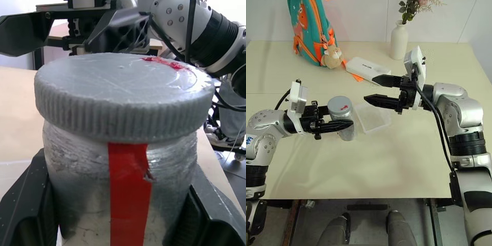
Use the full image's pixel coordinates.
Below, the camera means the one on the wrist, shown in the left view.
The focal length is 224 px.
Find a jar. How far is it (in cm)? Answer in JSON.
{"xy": [121, 187], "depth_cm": 5.6}
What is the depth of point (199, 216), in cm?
5.9
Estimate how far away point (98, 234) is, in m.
0.064
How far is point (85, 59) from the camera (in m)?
0.075
